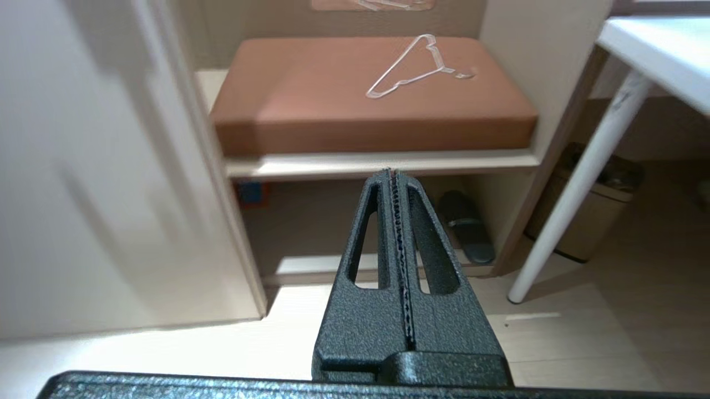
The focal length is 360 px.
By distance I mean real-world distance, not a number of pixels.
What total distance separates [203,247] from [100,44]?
41.1cm

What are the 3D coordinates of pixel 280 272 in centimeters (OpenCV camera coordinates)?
(-21.5, 20.4, 100.5)

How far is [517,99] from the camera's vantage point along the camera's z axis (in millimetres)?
793

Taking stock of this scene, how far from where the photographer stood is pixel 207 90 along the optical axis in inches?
38.74

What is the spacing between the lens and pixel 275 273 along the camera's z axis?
1002mm

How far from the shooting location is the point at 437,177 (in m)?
1.238

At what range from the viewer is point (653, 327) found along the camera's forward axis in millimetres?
966

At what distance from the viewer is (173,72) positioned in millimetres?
493

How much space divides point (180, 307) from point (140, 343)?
6.41 inches

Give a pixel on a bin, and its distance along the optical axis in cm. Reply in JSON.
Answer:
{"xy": [593, 221], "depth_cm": 99.6}

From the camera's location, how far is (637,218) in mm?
1233

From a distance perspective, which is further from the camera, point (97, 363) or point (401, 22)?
point (401, 22)

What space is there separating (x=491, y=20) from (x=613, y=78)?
45.2 cm

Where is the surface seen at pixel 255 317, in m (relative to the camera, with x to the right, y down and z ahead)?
(-0.268, 0.313, 0.945)

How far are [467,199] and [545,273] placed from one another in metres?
0.314

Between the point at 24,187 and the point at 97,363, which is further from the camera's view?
the point at 97,363

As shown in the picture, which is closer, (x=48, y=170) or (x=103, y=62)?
(x=103, y=62)

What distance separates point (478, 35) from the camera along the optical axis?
3.512ft
